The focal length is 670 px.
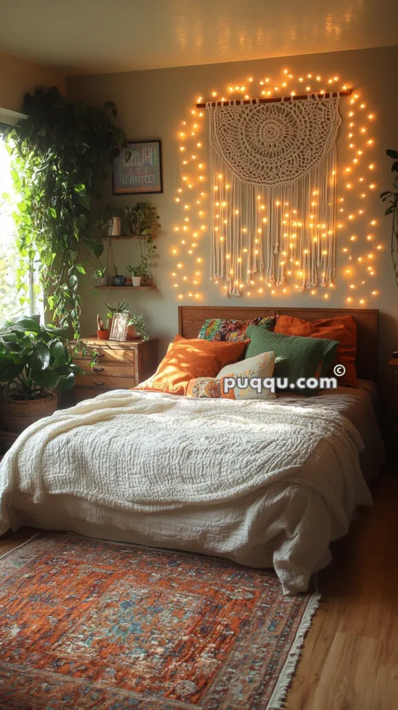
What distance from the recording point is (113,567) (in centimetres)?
292

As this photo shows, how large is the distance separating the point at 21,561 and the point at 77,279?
7.96ft

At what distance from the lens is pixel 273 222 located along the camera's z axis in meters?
4.65

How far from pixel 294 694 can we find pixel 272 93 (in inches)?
148

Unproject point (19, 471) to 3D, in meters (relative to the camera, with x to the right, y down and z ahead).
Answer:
(-0.86, 0.56, 3.21)

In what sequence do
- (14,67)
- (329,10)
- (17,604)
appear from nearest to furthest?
(17,604) → (329,10) → (14,67)

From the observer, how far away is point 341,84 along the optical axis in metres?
4.37

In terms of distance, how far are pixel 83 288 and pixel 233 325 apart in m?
1.34

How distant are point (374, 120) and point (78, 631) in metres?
3.54

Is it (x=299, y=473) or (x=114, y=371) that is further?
(x=114, y=371)

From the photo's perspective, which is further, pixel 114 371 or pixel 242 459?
pixel 114 371

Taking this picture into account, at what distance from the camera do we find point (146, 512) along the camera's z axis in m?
2.99

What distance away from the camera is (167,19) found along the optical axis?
12.2 feet

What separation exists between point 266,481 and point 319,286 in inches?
86.8

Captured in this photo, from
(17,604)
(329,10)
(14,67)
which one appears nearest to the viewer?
(17,604)

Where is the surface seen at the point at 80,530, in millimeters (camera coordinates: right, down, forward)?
(-576, 853, 3246)

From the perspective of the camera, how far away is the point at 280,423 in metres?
3.21

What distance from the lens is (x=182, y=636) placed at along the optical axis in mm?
2389

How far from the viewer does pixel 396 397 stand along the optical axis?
4.06 metres

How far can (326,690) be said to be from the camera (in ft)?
6.84

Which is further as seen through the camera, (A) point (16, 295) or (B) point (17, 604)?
(A) point (16, 295)

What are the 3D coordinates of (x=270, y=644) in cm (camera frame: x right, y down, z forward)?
(25, 101, 234)

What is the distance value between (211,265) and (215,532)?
8.01 feet
